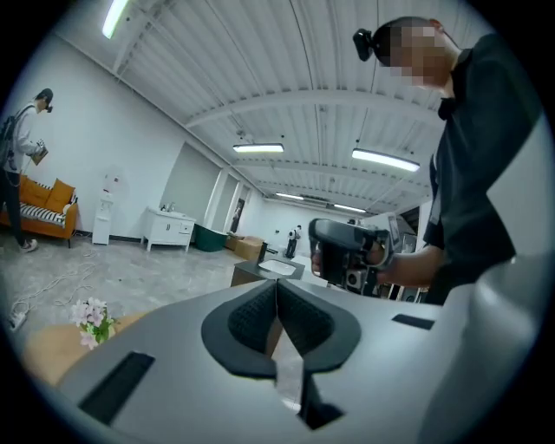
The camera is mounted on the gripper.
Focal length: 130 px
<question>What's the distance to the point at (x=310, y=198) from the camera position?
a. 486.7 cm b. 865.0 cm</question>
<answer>a. 486.7 cm</answer>
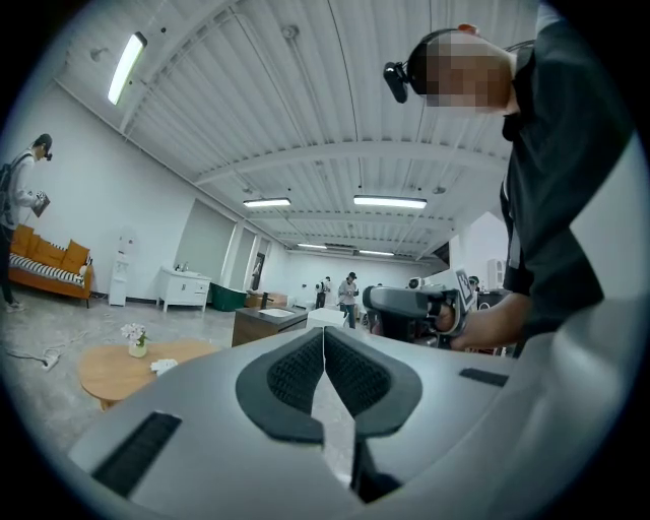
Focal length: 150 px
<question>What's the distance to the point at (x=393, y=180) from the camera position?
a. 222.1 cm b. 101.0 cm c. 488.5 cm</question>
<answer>a. 222.1 cm</answer>
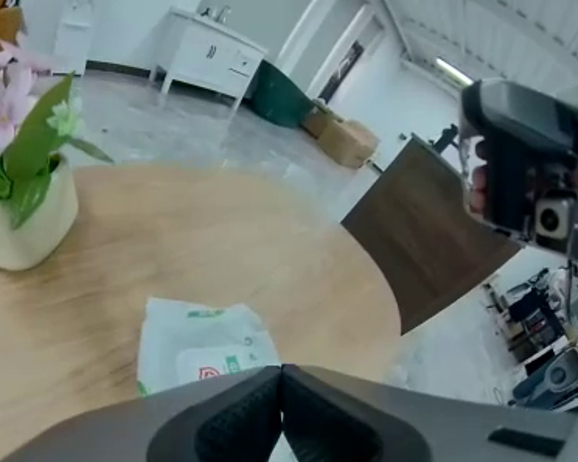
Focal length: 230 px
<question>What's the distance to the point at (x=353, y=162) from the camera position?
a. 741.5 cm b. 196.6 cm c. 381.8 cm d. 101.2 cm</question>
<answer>c. 381.8 cm</answer>
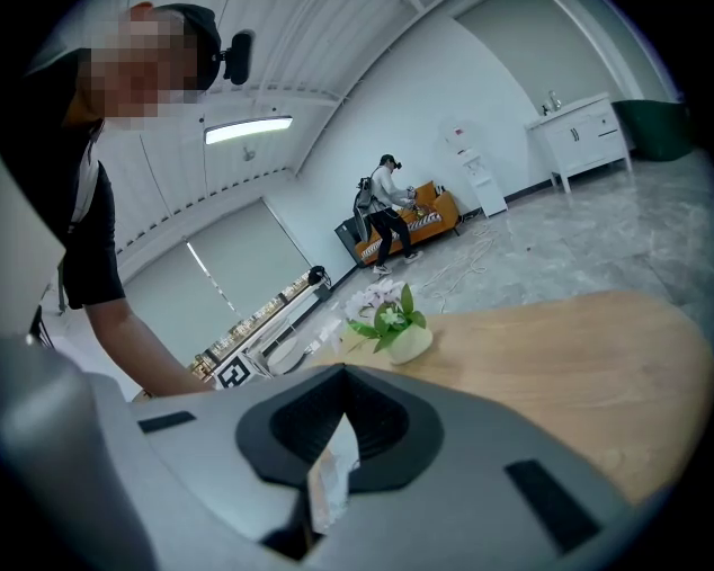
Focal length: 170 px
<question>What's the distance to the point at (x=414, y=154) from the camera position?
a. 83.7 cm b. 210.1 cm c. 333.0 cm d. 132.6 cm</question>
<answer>b. 210.1 cm</answer>
